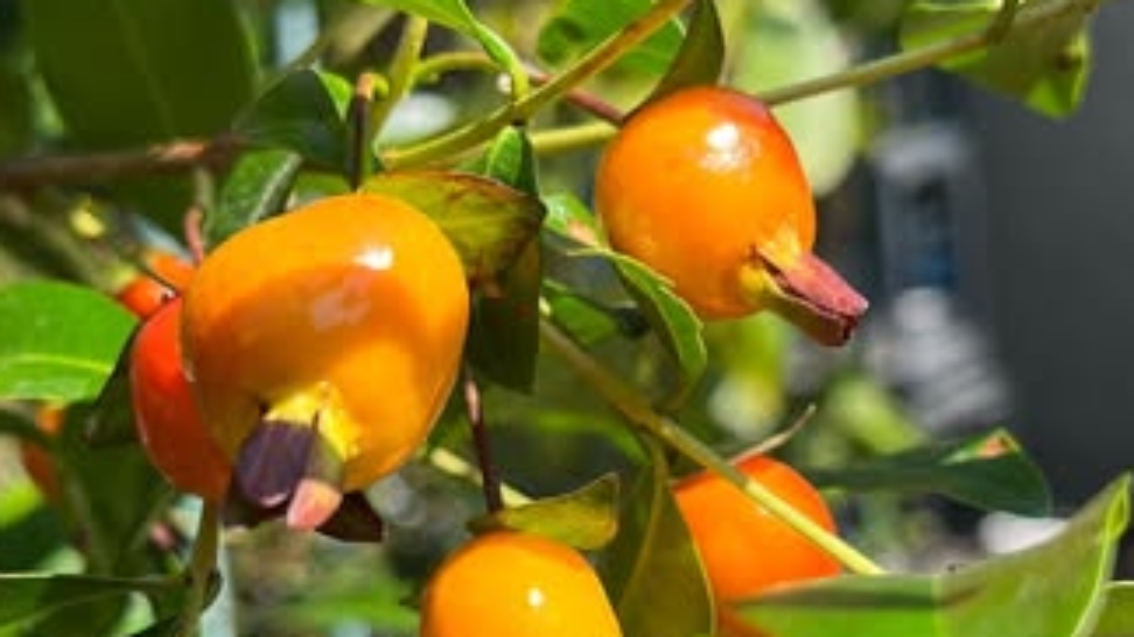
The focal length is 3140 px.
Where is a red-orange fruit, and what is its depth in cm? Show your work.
Position in the image: (327, 348)
Endpoints: (257, 509), (386, 197)
Size in pixels = √((386 - 257)² + (509 - 197)²) = 338 px
Real size ≈ 3.1 cm
Distance = focal length × real size / size in pixels = 3140 × 3.1 / 338 = 28.8 cm
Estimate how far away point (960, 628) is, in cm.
27.6
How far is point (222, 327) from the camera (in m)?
0.29
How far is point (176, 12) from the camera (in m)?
0.40
